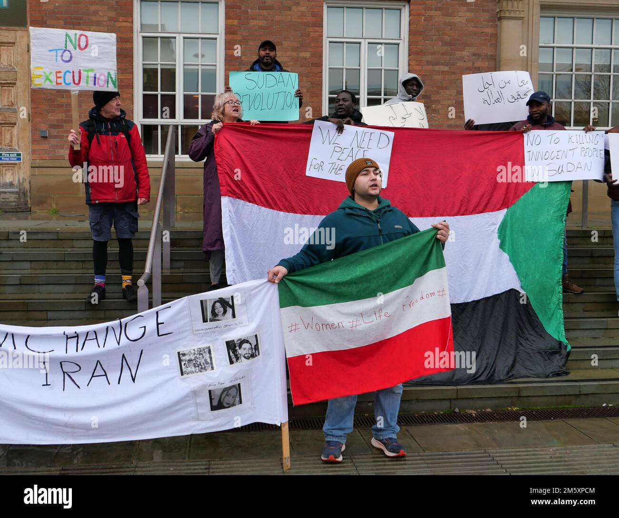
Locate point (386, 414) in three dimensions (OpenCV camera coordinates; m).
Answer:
(0.57, 1.15, 4.84)

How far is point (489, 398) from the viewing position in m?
5.78

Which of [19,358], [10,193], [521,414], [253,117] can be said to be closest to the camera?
[19,358]

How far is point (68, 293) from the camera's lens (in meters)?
7.10

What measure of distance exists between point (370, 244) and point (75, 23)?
25.7 ft

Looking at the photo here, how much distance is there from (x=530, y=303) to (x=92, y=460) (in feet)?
13.2

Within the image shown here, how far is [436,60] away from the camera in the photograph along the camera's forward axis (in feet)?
36.7

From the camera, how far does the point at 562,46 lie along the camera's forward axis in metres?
11.8

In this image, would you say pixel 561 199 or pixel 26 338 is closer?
pixel 26 338

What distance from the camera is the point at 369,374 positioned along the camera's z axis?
4.74 m

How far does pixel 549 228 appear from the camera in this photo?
247 inches

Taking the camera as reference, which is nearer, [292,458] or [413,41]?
[292,458]

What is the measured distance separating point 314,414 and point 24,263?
3.98 metres

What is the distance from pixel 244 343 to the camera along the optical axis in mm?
4602

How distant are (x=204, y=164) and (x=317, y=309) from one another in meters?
2.56

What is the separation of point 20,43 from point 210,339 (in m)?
8.22

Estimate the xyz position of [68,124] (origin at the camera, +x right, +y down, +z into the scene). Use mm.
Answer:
(-3847, -2146, 10492)

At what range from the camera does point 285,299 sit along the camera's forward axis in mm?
4652

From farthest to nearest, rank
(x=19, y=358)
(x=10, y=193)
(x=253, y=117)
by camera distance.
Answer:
(x=10, y=193) > (x=253, y=117) > (x=19, y=358)

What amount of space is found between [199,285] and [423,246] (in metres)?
3.07

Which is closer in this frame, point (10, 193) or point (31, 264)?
point (31, 264)

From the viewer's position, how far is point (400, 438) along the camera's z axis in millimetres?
5145

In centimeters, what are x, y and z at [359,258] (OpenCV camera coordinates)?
(36, 0, 474)
